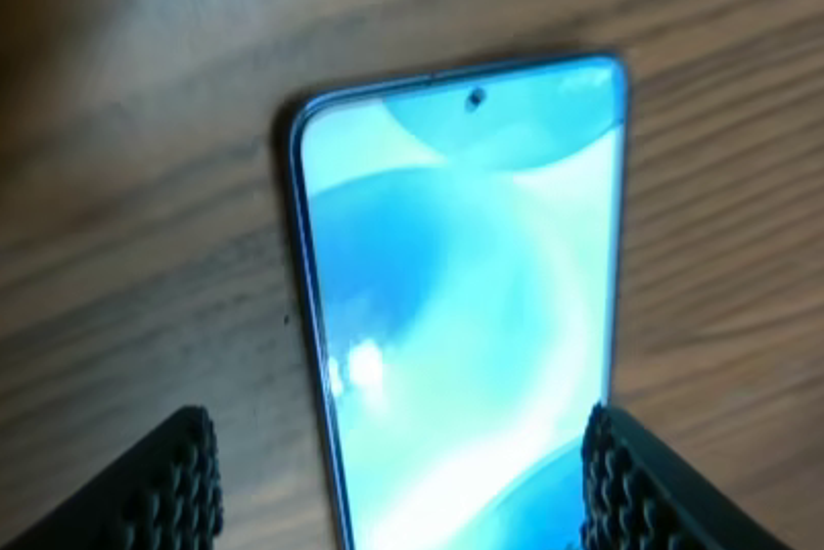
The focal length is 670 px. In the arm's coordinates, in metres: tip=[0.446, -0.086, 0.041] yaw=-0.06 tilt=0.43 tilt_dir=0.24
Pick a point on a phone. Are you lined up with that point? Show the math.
Phone: at (456, 166)
Spot straight below the gripper: (289, 305)
Offset right in the image: about 0.033 m
Offset up in the image: about 0.028 m
Image right, in the arm's axes = (cos(yaw), sin(yaw)) = (cos(-0.06), sin(-0.06)) = (0.998, -0.060)
Image up, in the arm's axes = (-sin(yaw), cos(yaw)) = (0.060, 0.998)
Move = offset right * image right + offset up * image up = 0.033 * (0.998, -0.060) + 0.028 * (0.060, 0.998) = (0.035, 0.026) m
Goal = tip + move = (0.446, -0.086) + (0.035, 0.026) = (0.481, -0.060) m
Distance to move = sqrt(0.035^2 + 0.026^2) = 0.044 m
Lined up (within 0.02 m)? 0.044 >= 0.02, so no
